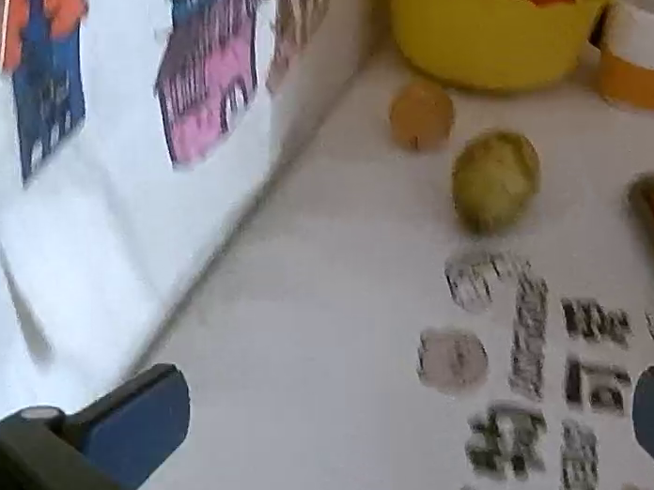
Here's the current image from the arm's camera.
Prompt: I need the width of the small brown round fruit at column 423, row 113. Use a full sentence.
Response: Measured across, the small brown round fruit at column 423, row 113 comes to 4.5 cm.

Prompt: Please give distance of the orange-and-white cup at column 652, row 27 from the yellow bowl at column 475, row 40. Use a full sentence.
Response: The straight-line distance between the orange-and-white cup at column 652, row 27 and the yellow bowl at column 475, row 40 is 15.4 cm.

